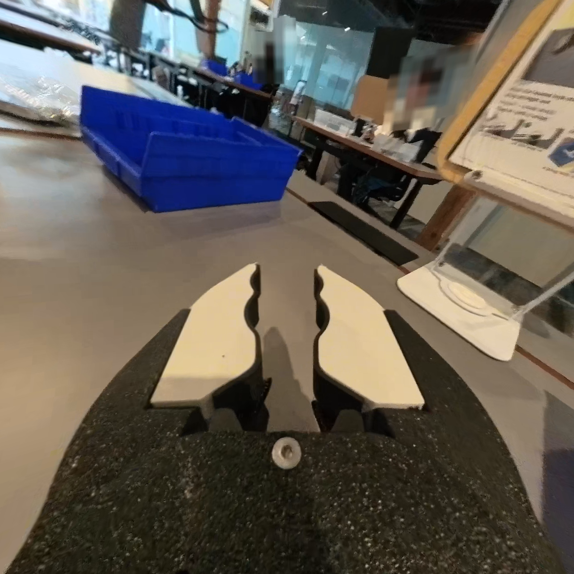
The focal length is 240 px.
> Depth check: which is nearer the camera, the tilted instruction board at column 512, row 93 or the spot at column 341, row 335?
spot at column 341, row 335
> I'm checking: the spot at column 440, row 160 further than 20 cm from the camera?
yes
